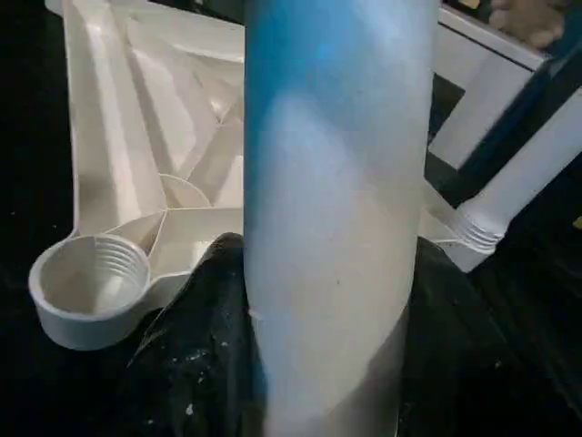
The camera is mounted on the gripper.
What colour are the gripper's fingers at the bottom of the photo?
The gripper's fingers are black.
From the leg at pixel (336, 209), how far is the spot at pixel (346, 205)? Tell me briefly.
About 0.2 centimetres.
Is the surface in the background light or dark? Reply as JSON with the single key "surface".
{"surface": "dark"}
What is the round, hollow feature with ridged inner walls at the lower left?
A threaded socket
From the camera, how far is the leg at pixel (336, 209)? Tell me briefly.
That's 7.6 centimetres.
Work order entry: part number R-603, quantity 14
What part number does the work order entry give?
R-603
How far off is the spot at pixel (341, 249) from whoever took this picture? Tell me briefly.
7.8 centimetres from the camera.
